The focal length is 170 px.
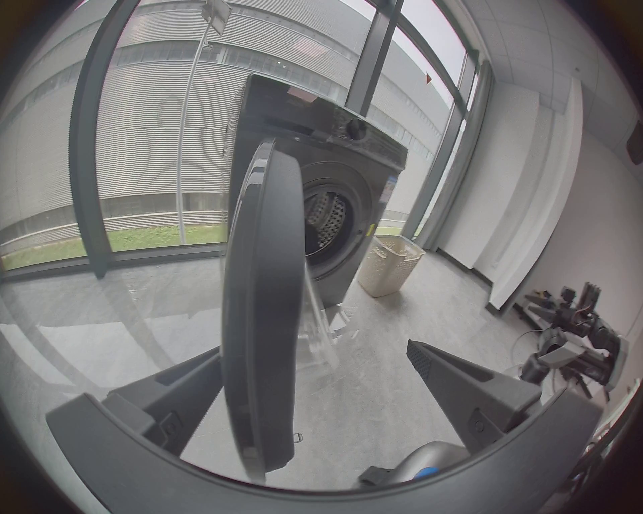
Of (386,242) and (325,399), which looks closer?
(325,399)

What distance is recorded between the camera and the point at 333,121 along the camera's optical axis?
0.357 meters

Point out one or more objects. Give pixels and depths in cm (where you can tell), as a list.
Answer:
- white wall (537, 200)
- basket (388, 264): 95.2 cm
- door (264, 301)

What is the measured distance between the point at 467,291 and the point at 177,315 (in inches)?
97.78

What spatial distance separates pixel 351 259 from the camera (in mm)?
749

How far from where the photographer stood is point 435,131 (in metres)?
1.396

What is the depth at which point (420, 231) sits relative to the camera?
7.183 feet

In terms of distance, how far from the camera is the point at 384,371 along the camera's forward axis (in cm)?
66.8

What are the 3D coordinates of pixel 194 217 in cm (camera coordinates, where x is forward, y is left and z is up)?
(86.6, 73.4, 23.0)

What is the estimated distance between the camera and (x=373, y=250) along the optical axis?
103.2cm

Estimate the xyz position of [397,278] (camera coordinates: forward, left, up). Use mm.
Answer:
(1067, -496, -138)

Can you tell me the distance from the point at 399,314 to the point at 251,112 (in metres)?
1.179

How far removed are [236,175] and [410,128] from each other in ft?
5.353

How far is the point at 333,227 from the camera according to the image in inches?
27.08

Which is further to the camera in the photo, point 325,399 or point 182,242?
point 182,242

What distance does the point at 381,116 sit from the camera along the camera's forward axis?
3.366 feet

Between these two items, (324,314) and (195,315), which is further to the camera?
(324,314)

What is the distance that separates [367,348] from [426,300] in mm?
779
